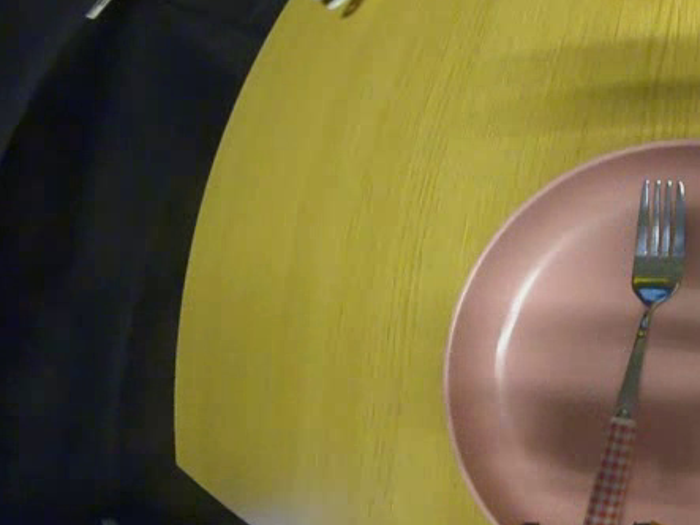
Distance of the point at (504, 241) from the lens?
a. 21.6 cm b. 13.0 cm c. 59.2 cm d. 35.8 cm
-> a
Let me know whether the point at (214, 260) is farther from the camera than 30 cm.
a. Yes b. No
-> a
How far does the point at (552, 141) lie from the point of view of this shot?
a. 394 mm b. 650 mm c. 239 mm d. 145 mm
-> c
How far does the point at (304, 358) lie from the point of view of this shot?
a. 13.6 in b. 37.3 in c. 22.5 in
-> a
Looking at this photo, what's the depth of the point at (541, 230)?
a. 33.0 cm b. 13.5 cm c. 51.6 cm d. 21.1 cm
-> d
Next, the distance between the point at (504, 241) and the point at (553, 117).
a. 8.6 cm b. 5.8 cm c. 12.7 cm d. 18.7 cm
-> a
